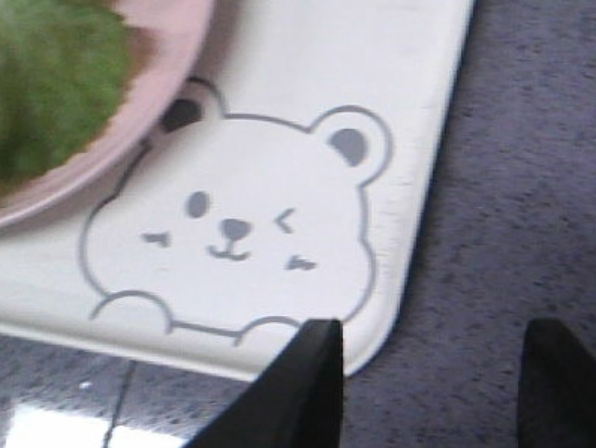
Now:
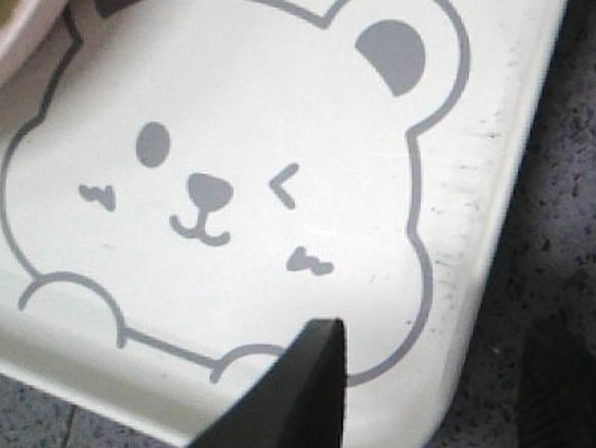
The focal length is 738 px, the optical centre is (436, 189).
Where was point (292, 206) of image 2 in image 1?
[290, 232]
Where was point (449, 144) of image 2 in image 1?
[383, 190]
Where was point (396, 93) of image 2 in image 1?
[351, 165]
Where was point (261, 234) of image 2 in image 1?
[269, 251]
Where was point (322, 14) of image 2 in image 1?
[307, 126]
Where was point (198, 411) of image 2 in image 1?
[228, 361]
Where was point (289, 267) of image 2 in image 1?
[287, 268]
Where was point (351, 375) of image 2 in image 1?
hidden
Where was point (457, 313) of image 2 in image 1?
[391, 282]
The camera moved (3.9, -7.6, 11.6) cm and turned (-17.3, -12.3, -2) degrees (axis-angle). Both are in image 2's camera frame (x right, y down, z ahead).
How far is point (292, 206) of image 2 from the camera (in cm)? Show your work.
Same point in image 1: (290, 232)
Lens distortion: small
Without the rotation = (290, 232) rotated by (17.3, 12.3, 2) degrees = (452, 4)
Disparity in y = 4 - 206 = -202 px
Pixels from centre = 4 - 189 = -185 px
Depth = (focal length · move down - pixels from centre · move ahead) / disparity = (738 · (-7.6) - (-185) · 11.6) / (-202) = (-5608.8 - (-2146)) / (-202) = -3462.8 / (-202) = 17.1 cm
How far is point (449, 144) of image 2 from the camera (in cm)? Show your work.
Same point in image 1: (383, 190)
Lens distortion: small
Without the rotation = (383, 190) rotated by (17.3, 12.3, 2) degrees = (549, -41)
Disparity in y = -41 - 144 = -185 px
Pixels from centre = -41 - 189 = -230 px
Depth = (focal length · move down - pixels from centre · move ahead) / disparity = (738 · (-7.6) - (-230) · 11.6) / (-185) = (-5608.8 - (-2668)) / (-185) = -2940.8 / (-185) = 15.9 cm
